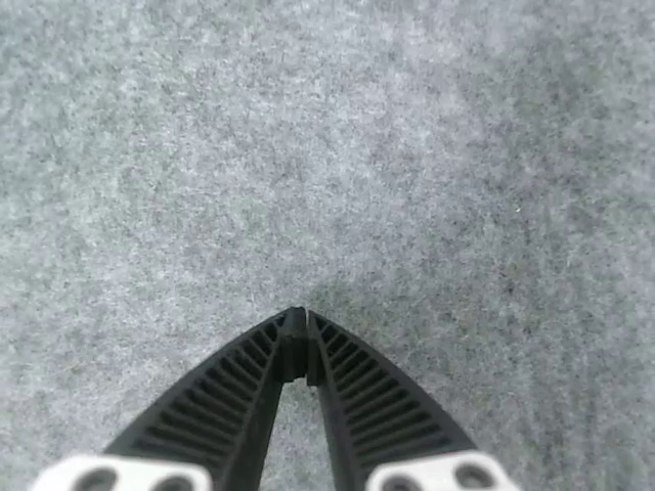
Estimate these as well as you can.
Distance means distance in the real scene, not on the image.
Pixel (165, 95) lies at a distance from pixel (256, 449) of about 11.4 cm.
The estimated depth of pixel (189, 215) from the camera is 14.5 cm.
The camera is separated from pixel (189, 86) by 15.0 cm.
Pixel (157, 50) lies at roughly 15.1 cm from the camera.
